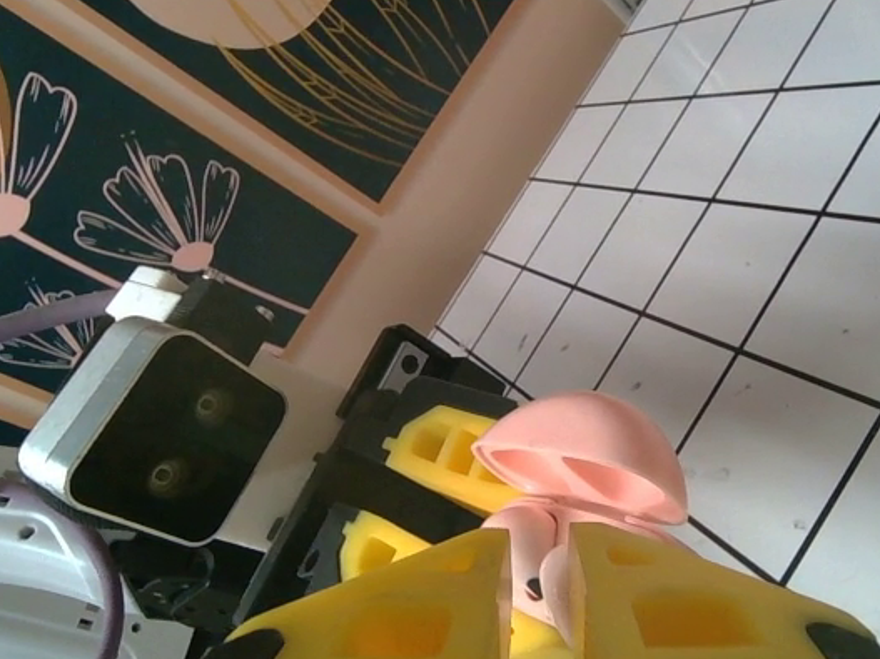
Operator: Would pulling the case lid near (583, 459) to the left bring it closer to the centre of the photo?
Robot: Yes.
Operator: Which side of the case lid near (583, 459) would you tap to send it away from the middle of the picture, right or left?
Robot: Left.
